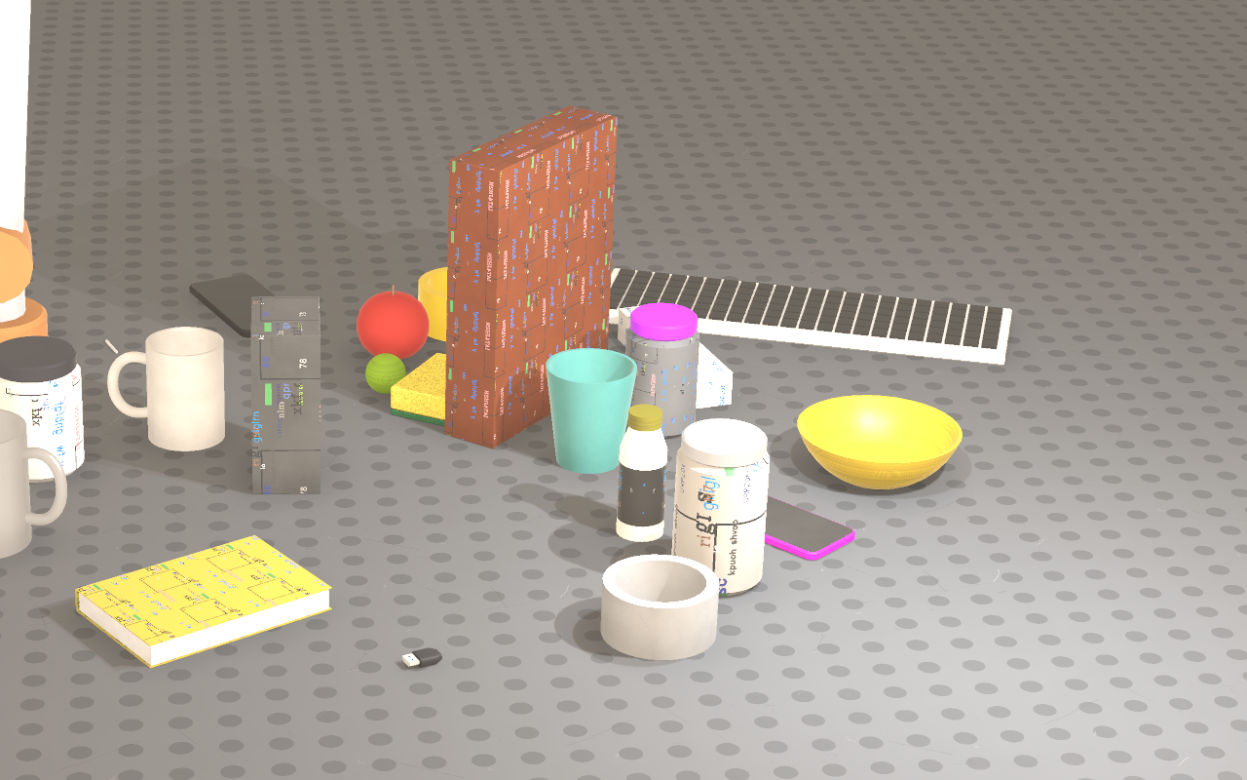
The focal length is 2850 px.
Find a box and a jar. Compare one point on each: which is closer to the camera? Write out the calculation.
Box: at (525, 267), depth ≈ 266.9 cm
Jar: at (722, 500), depth ≈ 240.0 cm
Compare the depths: 240.0 < 266.9
Answer: jar
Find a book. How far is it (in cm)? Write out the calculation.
Position in the image: (203, 601)
Edge pixels: (102, 631), (305, 570)
Apparent size = √((305 − 102)² + (631 − 570)²) = 212 px
True size ≈ 17.9 cm
Distance from the camera = focal length × true size ÷ apparent size = 2850 × 17.9 ÷ 212 = 240.6 cm
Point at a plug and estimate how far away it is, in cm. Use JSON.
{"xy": [423, 657], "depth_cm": 230.5}
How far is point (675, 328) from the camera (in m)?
2.688
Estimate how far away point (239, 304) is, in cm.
298.5
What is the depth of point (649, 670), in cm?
231.9
